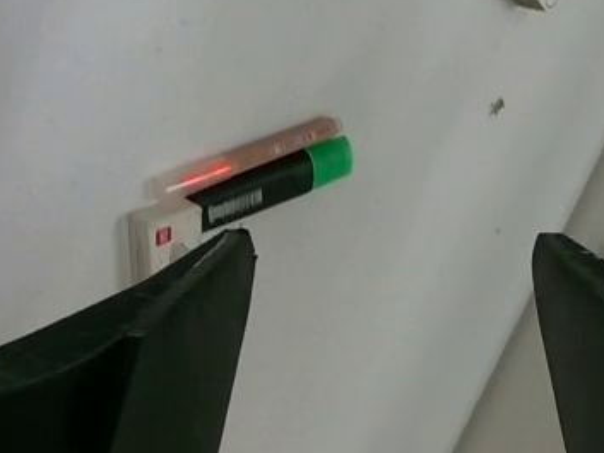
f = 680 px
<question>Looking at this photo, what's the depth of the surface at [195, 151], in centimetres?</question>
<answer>Approximately 33.8 centimetres</answer>
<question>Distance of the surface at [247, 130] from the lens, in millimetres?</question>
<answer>Approximately 355 millimetres</answer>
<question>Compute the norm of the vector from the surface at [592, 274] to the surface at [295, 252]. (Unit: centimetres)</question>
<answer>Approximately 31.7 centimetres</answer>
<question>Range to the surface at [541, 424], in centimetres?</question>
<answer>Approximately 69.2 centimetres</answer>
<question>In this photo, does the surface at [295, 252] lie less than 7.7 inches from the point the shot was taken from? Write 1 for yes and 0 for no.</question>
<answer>0</answer>
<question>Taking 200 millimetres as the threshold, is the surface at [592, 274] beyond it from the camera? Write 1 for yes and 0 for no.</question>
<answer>0</answer>
